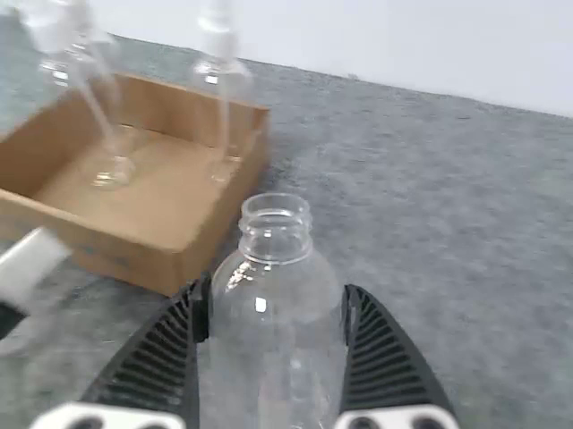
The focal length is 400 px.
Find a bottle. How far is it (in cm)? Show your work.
Position in the image: (277, 349)
Opposite edges: (212, 311), (341, 311)
Size in pixels = 341 − 212 = 129 px
Actual size ≈ 3.9 cm
Depth = focal length × actual size ÷ size in pixels = 400 × 3.9 ÷ 129 = 12.1 cm
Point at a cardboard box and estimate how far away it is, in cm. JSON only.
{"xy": [166, 214], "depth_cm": 37.4}
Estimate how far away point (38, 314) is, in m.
0.302
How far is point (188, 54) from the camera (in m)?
0.584
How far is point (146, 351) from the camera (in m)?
0.095
